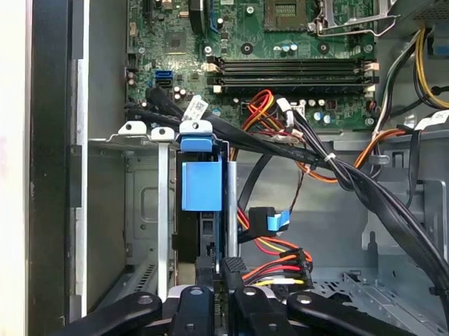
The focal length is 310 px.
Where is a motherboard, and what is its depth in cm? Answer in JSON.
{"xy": [223, 32], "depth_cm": 30.6}
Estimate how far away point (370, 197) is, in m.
0.217
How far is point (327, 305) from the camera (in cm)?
10.4
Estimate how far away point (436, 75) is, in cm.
30.5
